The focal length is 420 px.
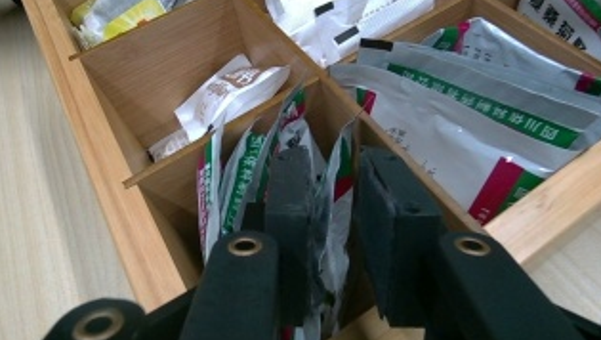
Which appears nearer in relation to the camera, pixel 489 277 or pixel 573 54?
pixel 489 277

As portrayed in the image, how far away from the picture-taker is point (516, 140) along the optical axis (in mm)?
116

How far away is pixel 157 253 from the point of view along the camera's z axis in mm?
110

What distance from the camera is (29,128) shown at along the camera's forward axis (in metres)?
0.242

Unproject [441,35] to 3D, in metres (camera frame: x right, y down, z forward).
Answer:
(0.048, -0.046, 0.141)

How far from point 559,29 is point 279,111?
4.31 inches

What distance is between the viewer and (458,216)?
0.341 ft

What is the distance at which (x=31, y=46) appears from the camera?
287 millimetres

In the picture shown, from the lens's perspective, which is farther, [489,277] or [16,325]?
[16,325]

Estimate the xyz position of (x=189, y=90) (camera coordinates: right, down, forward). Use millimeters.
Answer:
(-54, -39, 200)

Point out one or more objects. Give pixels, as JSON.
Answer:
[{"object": "silver sachet", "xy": [332, 174]}]

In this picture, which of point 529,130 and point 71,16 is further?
point 71,16

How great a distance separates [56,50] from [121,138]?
0.052 meters

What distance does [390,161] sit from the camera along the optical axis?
9.1 cm

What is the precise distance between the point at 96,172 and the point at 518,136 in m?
0.124

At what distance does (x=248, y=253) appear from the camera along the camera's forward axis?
66 millimetres

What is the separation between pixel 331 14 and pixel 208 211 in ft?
0.330

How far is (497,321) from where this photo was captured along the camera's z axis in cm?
5.3
